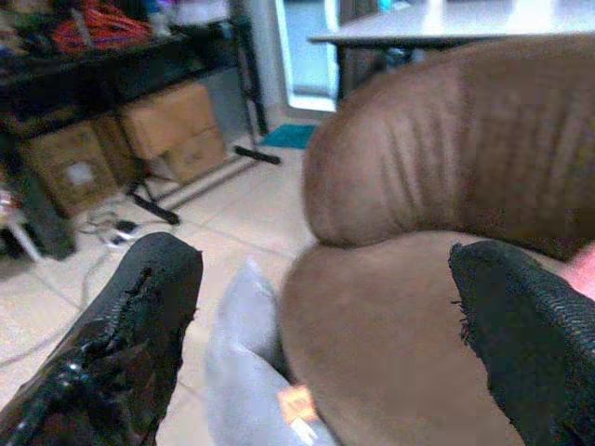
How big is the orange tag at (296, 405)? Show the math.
True size ≈ 4.6 cm
Endpoints: (281, 409), (312, 401)
Size in pixels = √((312 - 281)² + (409 - 401)²) = 32 px
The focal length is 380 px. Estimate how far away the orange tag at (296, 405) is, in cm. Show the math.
Distance from the camera = focal length · true size / size in pixels = 380 · 4.6 / 32 = 54.6 cm
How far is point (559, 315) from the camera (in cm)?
6.5
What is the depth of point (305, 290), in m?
0.718
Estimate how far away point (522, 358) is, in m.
0.073
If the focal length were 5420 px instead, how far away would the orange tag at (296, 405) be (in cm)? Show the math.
Distance from the camera = focal length · true size / size in pixels = 5420 · 4.6 / 32 = 779.1 cm
